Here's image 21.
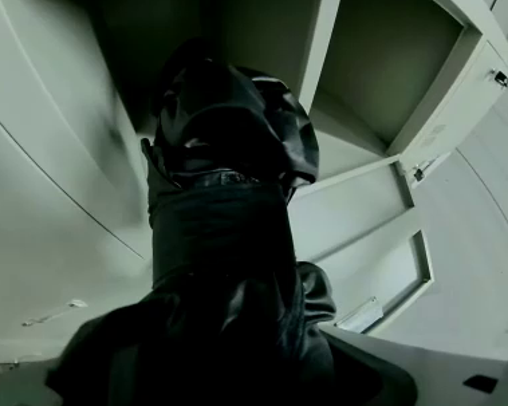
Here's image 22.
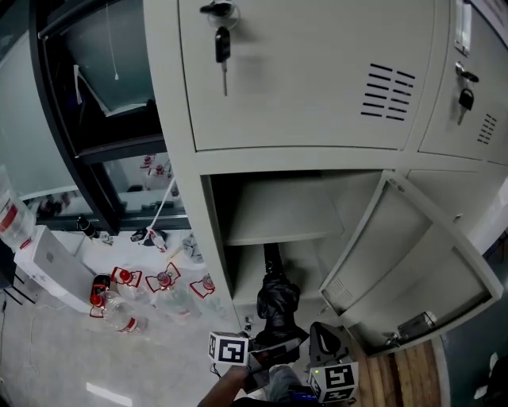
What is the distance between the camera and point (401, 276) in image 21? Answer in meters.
0.301 m.
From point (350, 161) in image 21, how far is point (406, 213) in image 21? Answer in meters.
0.136 m.
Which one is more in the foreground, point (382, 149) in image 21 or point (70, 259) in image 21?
Point (70, 259) in image 21.
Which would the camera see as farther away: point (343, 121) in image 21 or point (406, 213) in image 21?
Point (343, 121) in image 21.
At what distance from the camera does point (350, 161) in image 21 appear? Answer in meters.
0.334 m.
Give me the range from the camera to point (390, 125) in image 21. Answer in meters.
0.326 m.
